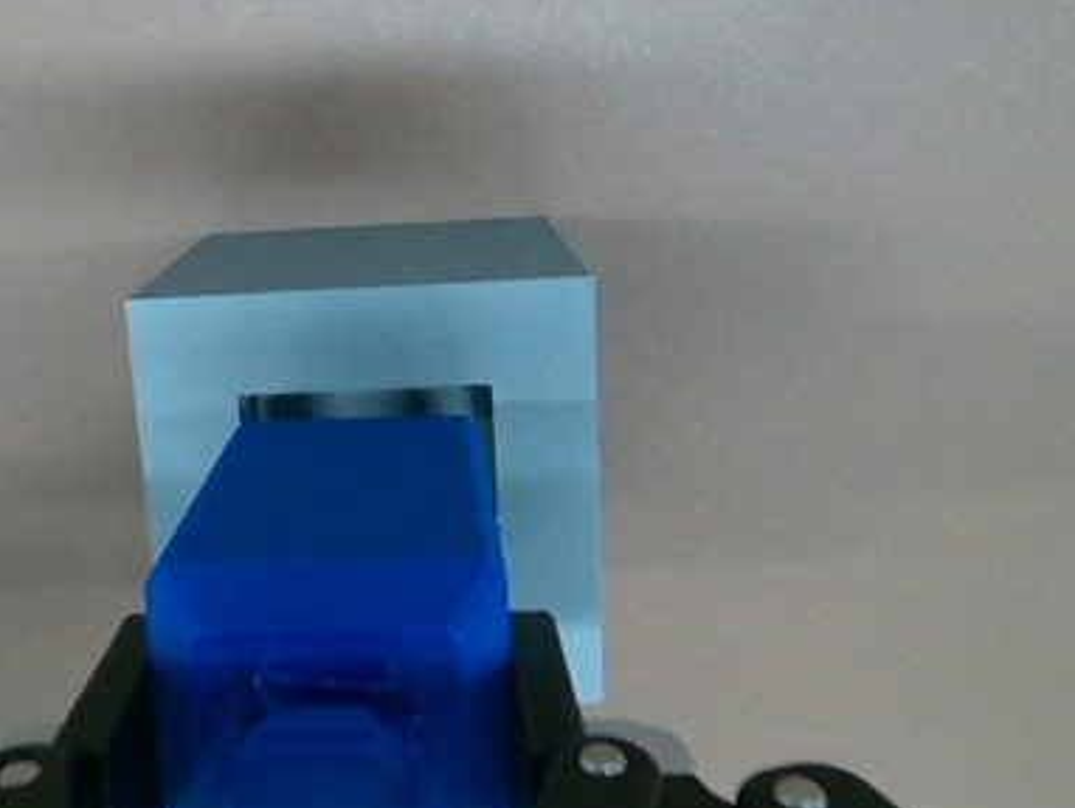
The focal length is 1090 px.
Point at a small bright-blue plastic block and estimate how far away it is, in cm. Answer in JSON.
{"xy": [336, 674], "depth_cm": 13.5}
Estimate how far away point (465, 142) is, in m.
0.277
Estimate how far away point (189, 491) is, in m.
0.215
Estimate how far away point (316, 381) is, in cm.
20.8
